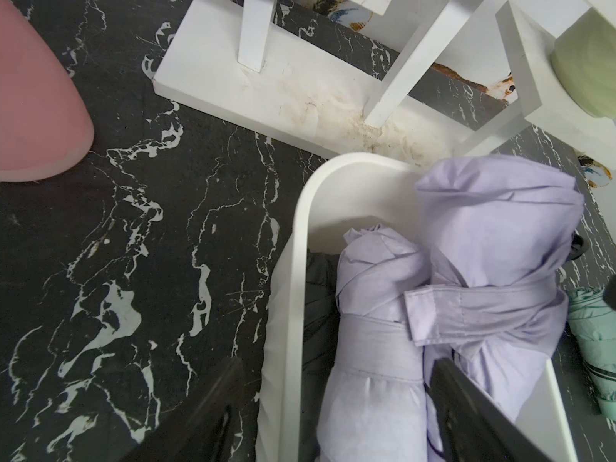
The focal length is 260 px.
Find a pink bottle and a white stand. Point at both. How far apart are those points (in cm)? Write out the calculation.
Pink bottle: pixel (35, 126), depth ≈ 15.8 cm
White stand: pixel (448, 18), depth ≈ 22.2 cm
Gap across the image ≈ 30.2 cm
Depth gap = 22.2 − 15.8 = 6.4 cm
Straight-line distance = √(gap across the image² + depth gap²) = √(30.2² + 6.4²) = 30.9 cm
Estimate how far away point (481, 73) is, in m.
0.528
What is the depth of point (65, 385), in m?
0.161
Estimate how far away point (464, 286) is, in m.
0.132
